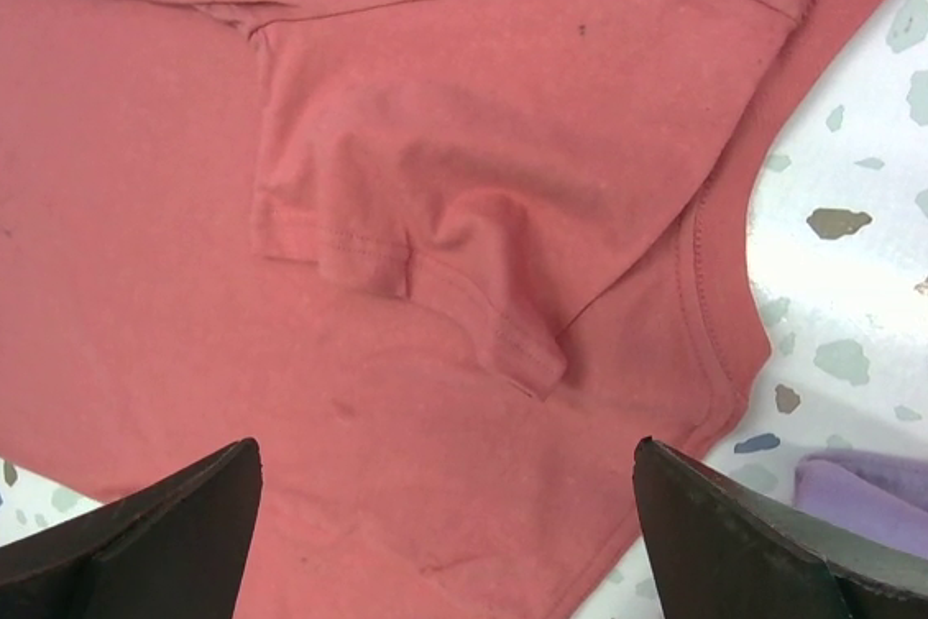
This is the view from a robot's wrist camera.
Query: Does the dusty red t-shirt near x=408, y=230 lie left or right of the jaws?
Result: left
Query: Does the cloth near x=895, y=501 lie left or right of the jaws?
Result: right
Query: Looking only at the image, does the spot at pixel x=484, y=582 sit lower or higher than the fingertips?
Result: lower
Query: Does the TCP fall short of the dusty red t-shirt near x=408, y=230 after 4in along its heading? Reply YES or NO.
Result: YES
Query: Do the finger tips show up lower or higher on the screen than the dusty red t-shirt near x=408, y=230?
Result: lower
